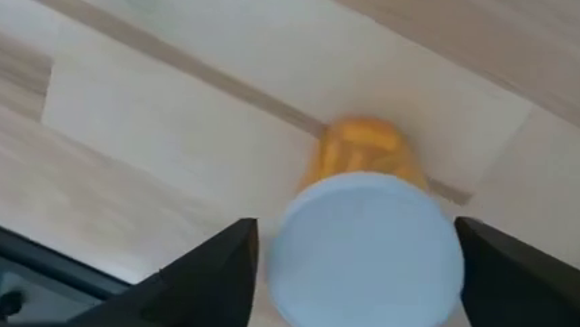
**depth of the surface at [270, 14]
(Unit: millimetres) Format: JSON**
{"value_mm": 142}

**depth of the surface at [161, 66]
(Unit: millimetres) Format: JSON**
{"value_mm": 154}

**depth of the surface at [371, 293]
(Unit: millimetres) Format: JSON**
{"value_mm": 95}

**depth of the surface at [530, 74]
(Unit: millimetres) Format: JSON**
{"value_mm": 136}

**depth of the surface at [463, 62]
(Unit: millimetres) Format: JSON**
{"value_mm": 138}

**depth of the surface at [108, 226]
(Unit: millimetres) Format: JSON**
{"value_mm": 183}

